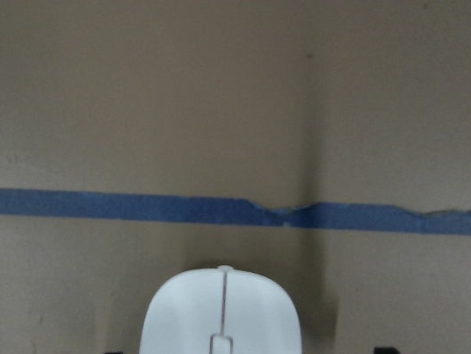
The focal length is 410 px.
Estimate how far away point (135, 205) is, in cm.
15.0
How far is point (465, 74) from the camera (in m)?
0.138
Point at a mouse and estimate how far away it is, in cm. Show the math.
Pixel: (221, 351)
Endpoints: (141, 343), (300, 343)
Span in pixels = 300 − 141 = 159 px
Real span ≈ 5.5 cm
Depth = focal length × real span / span in pixels = 410 × 5.5 / 159 = 14.2 cm
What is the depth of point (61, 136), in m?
0.146
